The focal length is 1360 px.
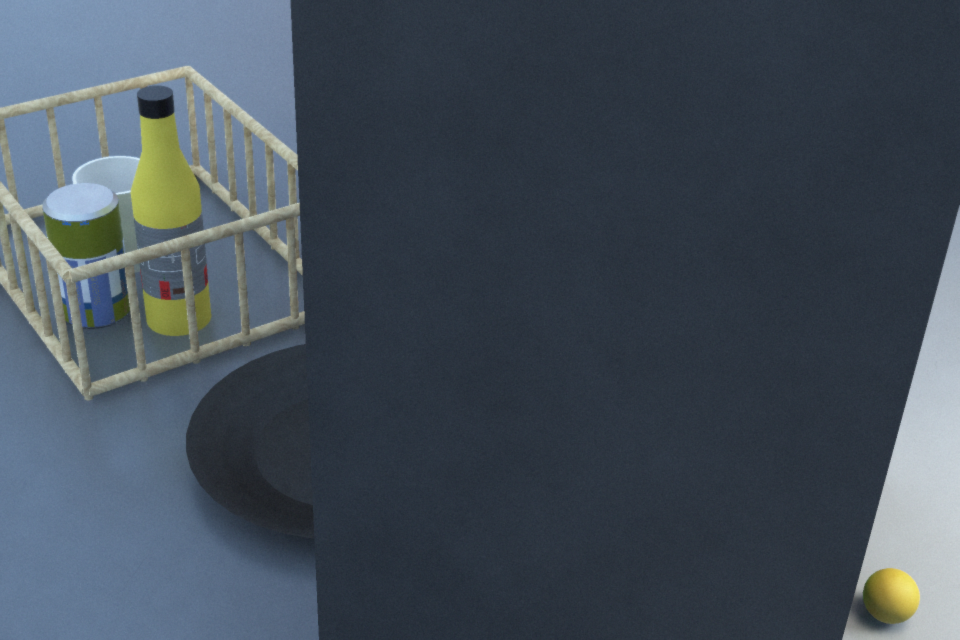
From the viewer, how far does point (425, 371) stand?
2.130ft

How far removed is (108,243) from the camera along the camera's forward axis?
4.003ft

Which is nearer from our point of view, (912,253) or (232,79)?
(912,253)

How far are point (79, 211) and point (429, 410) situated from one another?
2.117 ft

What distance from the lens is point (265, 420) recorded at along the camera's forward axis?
1.153m

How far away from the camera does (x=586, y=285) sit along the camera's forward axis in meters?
0.589

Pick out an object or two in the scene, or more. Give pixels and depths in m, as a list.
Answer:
- bottle (167,217): 1.187 m
- ball (891,596): 0.970 m

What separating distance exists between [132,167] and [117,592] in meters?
0.514

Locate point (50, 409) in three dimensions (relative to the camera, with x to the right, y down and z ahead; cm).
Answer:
(-36.8, 7.7, 116.2)

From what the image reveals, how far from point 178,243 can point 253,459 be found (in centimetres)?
19.5

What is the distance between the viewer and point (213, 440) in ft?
3.651

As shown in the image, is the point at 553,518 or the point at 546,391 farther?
the point at 553,518

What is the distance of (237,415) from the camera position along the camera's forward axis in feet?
3.762

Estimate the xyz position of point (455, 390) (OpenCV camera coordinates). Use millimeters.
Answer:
(-12, 34, 648)

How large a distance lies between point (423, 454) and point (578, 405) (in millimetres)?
95

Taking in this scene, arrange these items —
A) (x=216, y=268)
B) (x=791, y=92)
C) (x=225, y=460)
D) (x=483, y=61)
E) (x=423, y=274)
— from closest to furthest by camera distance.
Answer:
(x=791, y=92)
(x=483, y=61)
(x=423, y=274)
(x=225, y=460)
(x=216, y=268)

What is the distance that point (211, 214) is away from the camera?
56.81 inches

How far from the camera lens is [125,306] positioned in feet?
4.165
